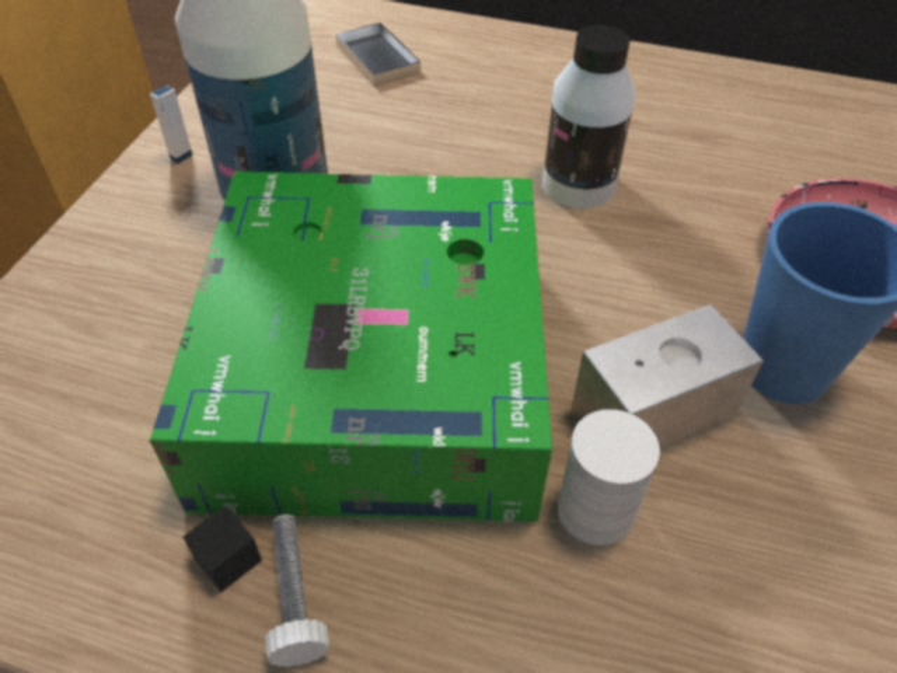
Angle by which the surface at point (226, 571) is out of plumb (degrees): 0 deg
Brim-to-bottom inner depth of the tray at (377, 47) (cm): 0.8 cm
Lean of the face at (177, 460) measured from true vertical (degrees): 0 deg
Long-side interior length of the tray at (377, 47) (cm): 6.4 cm
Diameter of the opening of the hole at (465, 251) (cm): 1.8 cm
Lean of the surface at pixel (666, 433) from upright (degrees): 0 deg
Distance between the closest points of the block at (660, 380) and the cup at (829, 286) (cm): 1.5 cm
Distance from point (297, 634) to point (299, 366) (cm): 10.8 cm
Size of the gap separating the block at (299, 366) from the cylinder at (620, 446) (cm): 0.9 cm
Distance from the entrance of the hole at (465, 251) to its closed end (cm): 1.0 cm
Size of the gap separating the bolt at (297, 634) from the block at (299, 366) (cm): 0.8 cm
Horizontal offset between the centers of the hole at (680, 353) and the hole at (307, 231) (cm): 18.9 cm
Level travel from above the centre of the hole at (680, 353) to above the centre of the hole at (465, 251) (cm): 11.2 cm
